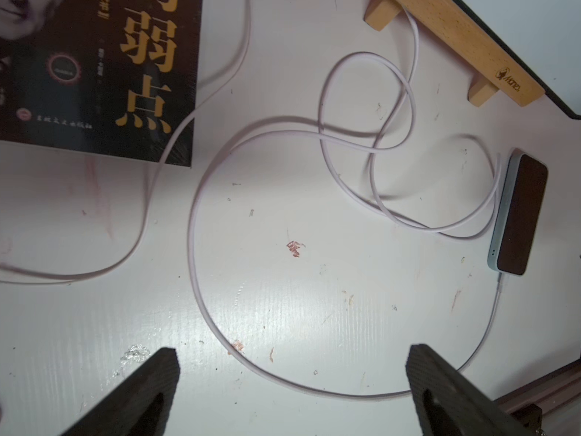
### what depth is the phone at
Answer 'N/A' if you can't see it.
12.9 inches

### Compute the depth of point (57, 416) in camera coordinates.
6.6 inches

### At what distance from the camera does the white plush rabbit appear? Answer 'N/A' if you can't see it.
N/A

